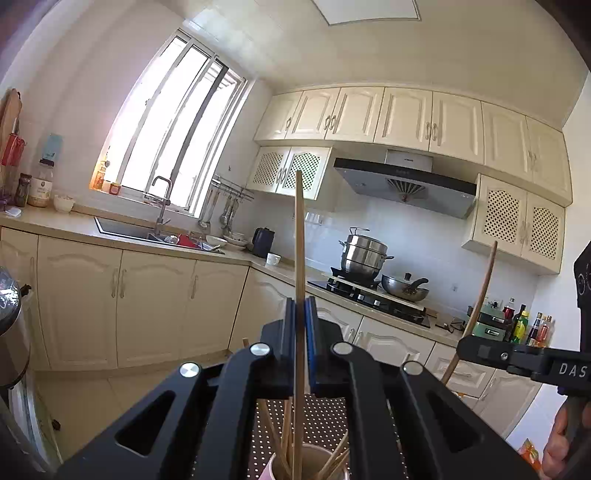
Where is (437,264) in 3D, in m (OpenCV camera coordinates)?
(1.002, 0.121, 1.411)

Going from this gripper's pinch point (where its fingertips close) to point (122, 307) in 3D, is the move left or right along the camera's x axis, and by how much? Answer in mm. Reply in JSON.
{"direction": "left", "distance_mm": 820}

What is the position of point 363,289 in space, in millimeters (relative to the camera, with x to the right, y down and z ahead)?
(371, 238, 1232)

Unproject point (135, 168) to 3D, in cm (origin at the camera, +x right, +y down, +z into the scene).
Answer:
(-113.9, -55.4, 123.4)

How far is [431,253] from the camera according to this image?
1444mm

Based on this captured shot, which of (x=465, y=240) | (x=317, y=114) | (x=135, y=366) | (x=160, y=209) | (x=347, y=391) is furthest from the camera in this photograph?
(x=317, y=114)

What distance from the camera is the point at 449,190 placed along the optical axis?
1032 millimetres

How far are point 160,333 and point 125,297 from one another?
314mm

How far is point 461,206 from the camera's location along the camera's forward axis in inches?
44.93

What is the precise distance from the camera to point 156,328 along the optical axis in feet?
3.254

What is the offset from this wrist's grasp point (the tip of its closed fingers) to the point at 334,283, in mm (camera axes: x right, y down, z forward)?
(247, 205, 1373)

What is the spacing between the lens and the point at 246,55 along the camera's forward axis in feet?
4.586

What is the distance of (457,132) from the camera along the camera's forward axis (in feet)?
3.391

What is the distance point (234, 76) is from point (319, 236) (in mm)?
1731

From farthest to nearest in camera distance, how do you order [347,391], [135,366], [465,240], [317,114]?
1. [317,114]
2. [465,240]
3. [135,366]
4. [347,391]

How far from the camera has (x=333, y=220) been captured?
190.1cm

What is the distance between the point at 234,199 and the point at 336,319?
1392 mm

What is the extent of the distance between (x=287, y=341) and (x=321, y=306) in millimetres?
1173

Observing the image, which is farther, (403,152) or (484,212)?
(403,152)

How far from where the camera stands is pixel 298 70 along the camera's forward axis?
1504 millimetres

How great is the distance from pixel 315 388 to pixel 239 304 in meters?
1.550

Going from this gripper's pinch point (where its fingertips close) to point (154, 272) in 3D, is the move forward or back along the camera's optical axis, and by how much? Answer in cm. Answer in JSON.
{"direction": "forward", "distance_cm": 80.6}

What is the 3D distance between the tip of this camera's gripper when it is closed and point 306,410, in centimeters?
36.8

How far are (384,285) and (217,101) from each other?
1.999m

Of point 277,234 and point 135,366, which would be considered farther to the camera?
point 277,234

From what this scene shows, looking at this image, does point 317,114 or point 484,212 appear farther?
point 317,114

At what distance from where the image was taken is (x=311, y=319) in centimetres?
9.9
